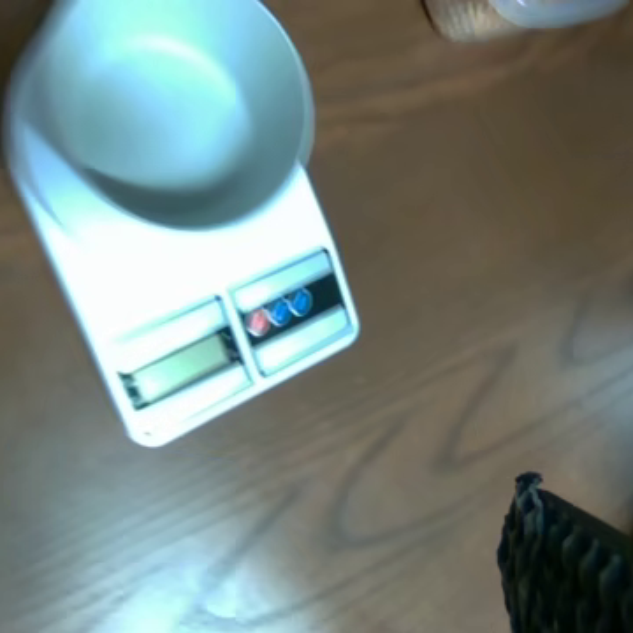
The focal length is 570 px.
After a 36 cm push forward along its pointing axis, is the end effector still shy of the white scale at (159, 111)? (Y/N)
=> N
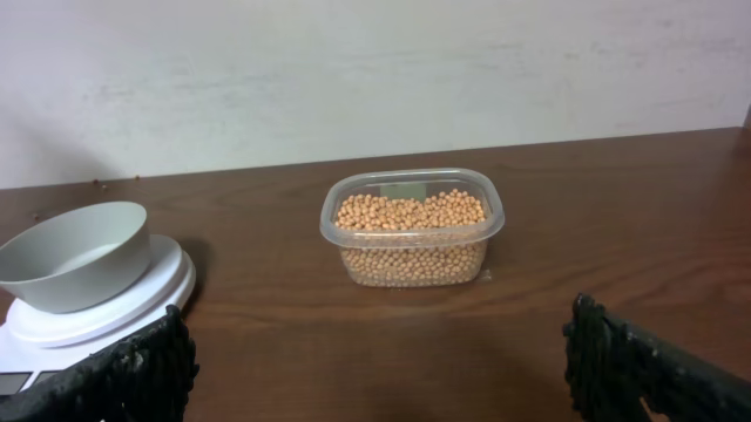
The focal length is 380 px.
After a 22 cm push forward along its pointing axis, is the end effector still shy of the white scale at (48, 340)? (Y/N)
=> N
